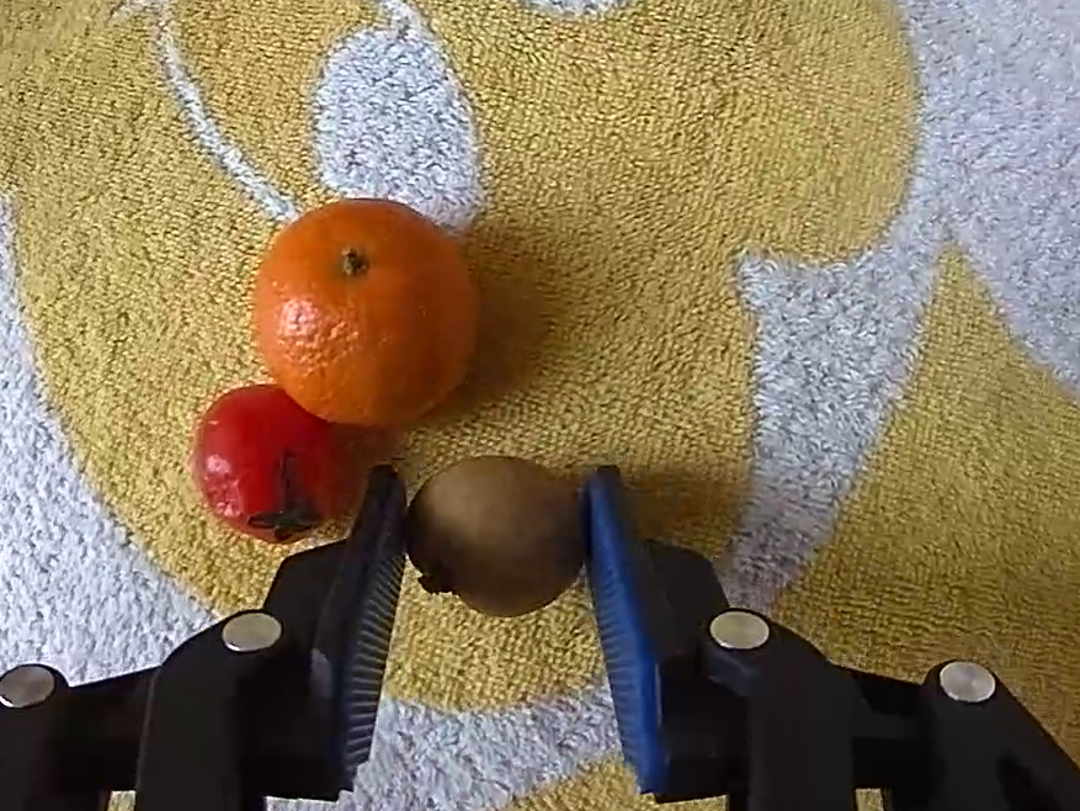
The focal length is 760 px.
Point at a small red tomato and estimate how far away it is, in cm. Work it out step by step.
Location: (264, 462)
Edges: (199, 419), (335, 516)
Size in pixels = √((335 - 199)² + (516 - 419)²) = 167 px
Physical size ≈ 3.0 cm
Distance from the camera = focal length × physical size / size in pixels = 760 × 3.0 / 167 = 13.7 cm
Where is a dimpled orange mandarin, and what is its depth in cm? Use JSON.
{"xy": [365, 308], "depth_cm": 12.0}
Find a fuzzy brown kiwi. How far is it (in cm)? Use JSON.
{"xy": [498, 535], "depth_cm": 11.3}
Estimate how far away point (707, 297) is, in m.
0.14
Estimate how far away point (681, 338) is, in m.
0.14
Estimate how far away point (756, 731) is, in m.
0.06
